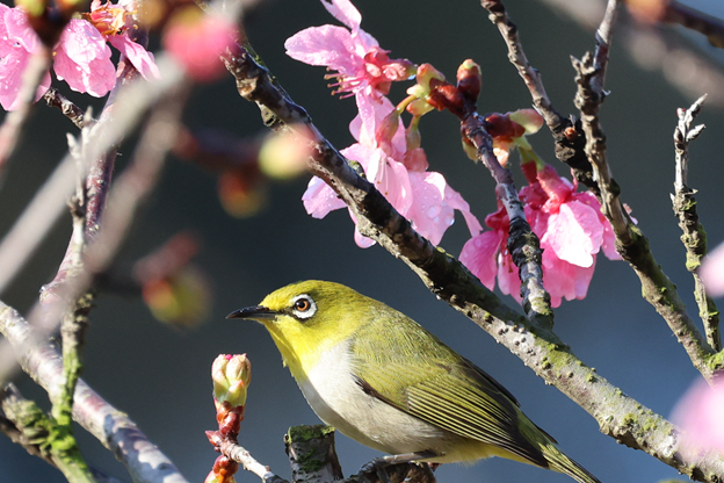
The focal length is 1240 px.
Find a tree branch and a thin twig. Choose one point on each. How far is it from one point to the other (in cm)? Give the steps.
Tree branch: pixel (483, 302), depth: about 33.0 cm
Thin twig: pixel (692, 220), depth: about 31.8 cm
Gap across the image: about 5.7 cm
Depth gap = 33.0 - 31.8 = 1.2 cm
Total distance = sqrt(gap across the image^2 + depth gap^2) = sqrt(5.7^2 + 1.2^2) = 5.8 cm
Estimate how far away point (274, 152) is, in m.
0.198
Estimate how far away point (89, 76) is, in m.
0.303
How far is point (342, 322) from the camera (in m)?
0.484
